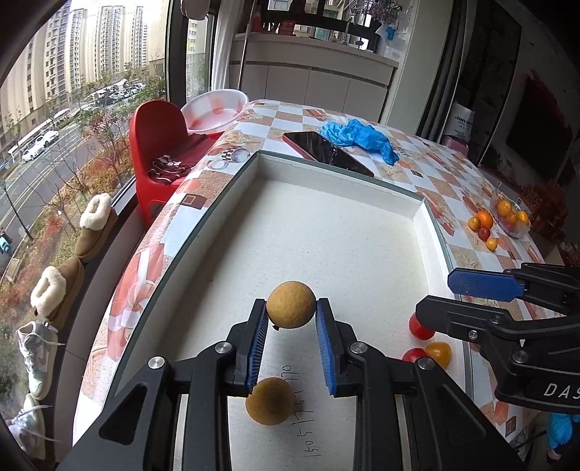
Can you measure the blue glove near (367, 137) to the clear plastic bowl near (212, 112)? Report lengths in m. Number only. 1.105
